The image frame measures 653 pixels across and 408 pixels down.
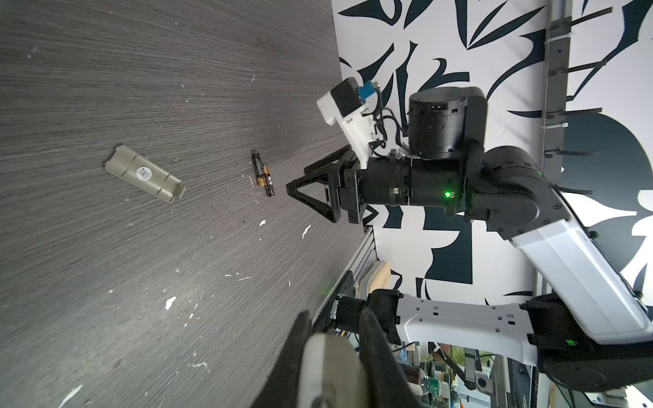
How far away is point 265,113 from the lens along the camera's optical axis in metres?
0.344

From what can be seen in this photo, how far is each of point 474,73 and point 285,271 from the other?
0.575m

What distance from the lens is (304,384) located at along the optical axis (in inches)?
2.54

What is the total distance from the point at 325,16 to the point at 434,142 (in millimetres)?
465

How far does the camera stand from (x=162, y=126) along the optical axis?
0.224 metres

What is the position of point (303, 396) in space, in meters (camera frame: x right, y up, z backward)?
(-0.006, -0.047, -0.063)

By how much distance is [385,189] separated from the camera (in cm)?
26.5

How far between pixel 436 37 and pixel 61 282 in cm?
70.5

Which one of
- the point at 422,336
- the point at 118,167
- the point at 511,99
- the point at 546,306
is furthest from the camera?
the point at 511,99

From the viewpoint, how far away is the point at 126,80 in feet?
0.654

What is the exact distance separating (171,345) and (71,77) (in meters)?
0.225

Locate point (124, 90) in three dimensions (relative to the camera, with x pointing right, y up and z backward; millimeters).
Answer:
(-172, 90, -198)

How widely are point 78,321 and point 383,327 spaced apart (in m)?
0.401

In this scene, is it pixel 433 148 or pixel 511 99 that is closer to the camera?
pixel 433 148

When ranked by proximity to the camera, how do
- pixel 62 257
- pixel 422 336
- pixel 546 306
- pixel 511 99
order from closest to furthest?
pixel 62 257 < pixel 546 306 < pixel 422 336 < pixel 511 99

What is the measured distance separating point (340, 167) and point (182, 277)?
0.195 m

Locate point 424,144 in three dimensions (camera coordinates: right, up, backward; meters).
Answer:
(0.098, 0.056, -0.226)

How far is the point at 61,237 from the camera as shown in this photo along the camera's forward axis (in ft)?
0.556

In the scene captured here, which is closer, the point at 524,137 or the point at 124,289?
the point at 124,289

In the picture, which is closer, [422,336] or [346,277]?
[422,336]

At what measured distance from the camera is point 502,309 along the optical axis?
0.358 meters

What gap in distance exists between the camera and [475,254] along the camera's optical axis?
646 mm

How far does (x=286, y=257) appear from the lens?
0.384m
